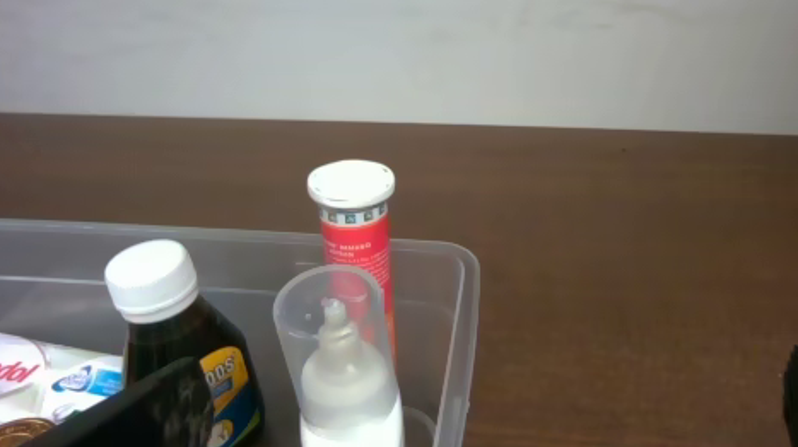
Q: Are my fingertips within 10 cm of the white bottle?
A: Yep.
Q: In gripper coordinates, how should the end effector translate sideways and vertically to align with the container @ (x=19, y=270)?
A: Left by 24.4 cm, then down by 9.2 cm.
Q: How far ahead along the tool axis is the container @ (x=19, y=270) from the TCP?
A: 17.4 cm.
